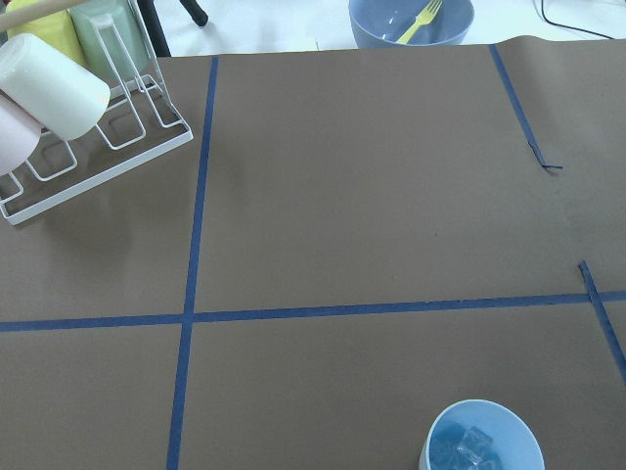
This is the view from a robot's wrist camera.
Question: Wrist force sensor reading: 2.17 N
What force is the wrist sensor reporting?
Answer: The wrist force sensor is reporting 2.17 N.

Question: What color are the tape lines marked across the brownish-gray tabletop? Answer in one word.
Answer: Blue

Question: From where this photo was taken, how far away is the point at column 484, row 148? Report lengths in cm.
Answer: 55.2 centimetres

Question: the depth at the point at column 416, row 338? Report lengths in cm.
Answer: 42.9 centimetres

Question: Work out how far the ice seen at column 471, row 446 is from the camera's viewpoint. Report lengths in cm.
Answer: 35.0 centimetres

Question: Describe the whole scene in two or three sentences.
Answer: A brownish-gray tabletop is divided by strips of blue tape. A white wire rack holding several cups is at the upper left, and a bowl with a yellow fork in it is at the top. Near the bottom right, a light-colored cup holds clear, ice-like cubes.

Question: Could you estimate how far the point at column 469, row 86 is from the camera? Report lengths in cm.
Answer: 60.8 centimetres

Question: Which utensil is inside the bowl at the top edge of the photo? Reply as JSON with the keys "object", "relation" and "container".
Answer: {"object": "yellow fork", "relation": "in", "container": "bowl"}

